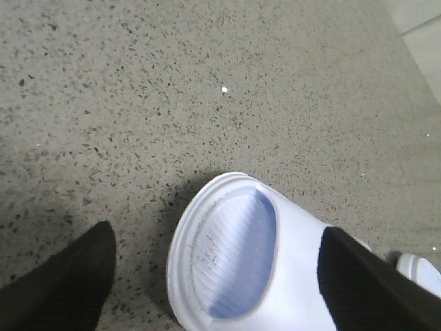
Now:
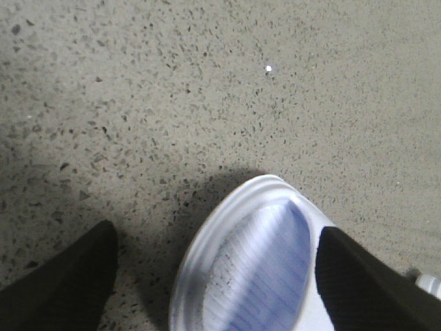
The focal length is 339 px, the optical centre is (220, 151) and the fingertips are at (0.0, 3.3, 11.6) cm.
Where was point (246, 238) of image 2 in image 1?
[223, 223]
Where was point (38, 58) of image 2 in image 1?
[40, 101]
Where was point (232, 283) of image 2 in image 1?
[217, 261]
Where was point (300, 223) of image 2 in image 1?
[271, 210]
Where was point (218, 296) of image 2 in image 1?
[205, 270]
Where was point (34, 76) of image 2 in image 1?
[39, 114]
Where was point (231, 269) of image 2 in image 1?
[214, 248]
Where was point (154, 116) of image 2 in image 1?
[134, 136]
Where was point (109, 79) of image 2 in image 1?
[95, 111]
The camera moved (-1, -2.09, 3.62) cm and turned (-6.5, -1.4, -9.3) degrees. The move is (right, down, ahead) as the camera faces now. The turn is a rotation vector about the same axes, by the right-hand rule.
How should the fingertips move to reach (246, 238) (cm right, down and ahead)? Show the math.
Same point in image 1: (223, 223)
Lens distortion: small
With the camera's turn undone = (223, 223) rotated by (6.5, 1.4, 9.3) degrees = (223, 184)
Parallax in y = 184 - 238 = -54 px
Pixels from centre = 184 - 151 = 33 px
Depth = (focal length × move down - pixels from centre × move ahead) / parallax = (339 × (-2.09) - 33 × 3.62) / (-54) = (-708.51 - 119.46) / (-54) = -827.97 / (-54) = 15.3 cm
Right of the camera = (x - centre x) × depth / focal length = (246 - 220) × 15.3 / 339 = 1.2 cm
Down from the camera = (y - centre y) × depth / focal length = (238 - 151) × 15.3 / 339 = 3.9 cm
From the fingertips = (right, down, depth) - fingertips = (1.2, 3.9, 15.3) - (0.0, 3.3, 11.6) = (1.2, 0.6, 3.7) cm
Would the fingertips close on that exact spot? no
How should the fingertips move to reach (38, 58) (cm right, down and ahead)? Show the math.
Same point in image 1: (40, 101)
Lens distortion: small
With the camera's turn undone = (40, 101) rotated by (6.5, 1.4, 9.3) degrees = (59, 33)
Parallax in y = 33 - 58 = -25 px
Pixels from centre = 33 - 151 = -118 px
Depth = (focal length × move down - pixels from centre × move ahead) / parallax = (339 × (-2.09) - (-118) × 3.62) / (-25) = (-708.51 - (-427.16)) / (-25) = -281.35 / (-25) = 11.3 cm
Right of the camera = (x - centre x) × depth / focal length = (38 - 220) × 11.3 / 339 = -6.1 cm
Down from the camera = (y - centre y) × depth / focal length = (58 - 151) × 11.3 / 339 = -3.1 cm
From the fingertips = (right, down, depth) - fingertips = (-6.1, -3.1, 11.3) - (0.0, 3.3, 11.6) = (-6.1, -6.4, -0.3) cm
Would the fingertips close on that exact spot? no
